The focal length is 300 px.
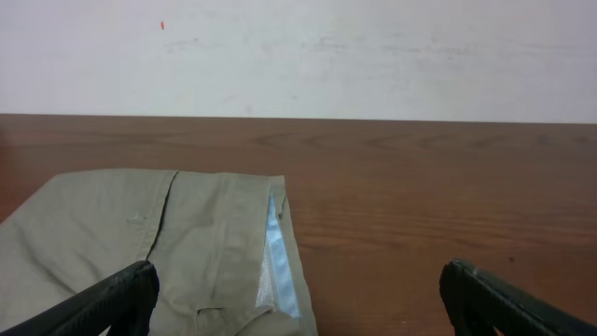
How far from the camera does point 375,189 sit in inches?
16.48

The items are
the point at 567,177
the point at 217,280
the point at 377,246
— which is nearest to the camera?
the point at 217,280

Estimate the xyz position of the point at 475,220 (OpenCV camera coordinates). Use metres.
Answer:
(0.215, 0.064, 0.370)

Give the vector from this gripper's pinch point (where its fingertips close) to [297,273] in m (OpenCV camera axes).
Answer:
(-0.002, 0.064, 0.184)

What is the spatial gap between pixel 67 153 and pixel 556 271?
661 mm

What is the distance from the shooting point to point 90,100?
58.7 centimetres

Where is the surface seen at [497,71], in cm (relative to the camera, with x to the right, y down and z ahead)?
(38.7, -19.1, 59.0)

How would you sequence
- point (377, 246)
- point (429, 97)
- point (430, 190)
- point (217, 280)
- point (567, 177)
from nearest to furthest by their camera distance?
1. point (217, 280)
2. point (377, 246)
3. point (430, 190)
4. point (567, 177)
5. point (429, 97)

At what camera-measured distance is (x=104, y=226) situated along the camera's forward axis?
290 mm

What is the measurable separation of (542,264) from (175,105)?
620 mm

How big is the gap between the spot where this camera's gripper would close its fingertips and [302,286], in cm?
18.2

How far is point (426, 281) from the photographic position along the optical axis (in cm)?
29.1

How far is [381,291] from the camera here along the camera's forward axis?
28.0 cm

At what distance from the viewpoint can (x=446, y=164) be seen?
0.48 meters

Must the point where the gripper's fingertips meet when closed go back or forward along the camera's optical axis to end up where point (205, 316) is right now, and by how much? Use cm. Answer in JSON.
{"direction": "forward", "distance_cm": 11.4}

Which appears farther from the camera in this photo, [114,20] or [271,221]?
[114,20]

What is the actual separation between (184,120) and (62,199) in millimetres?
308

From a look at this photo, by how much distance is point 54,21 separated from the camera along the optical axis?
20.28 inches

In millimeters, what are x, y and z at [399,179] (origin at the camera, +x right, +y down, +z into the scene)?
(144, 16, 442)

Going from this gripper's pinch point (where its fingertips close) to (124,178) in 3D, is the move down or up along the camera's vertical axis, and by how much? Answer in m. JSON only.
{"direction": "up", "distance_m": 0.022}

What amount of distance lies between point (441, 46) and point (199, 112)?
484mm

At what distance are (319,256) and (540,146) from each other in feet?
1.65

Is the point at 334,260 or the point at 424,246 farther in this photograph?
the point at 424,246

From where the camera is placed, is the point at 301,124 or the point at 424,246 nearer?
the point at 424,246

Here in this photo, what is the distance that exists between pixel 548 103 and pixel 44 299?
847 millimetres

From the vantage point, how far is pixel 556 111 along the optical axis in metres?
0.64

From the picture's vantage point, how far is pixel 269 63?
1.856 feet
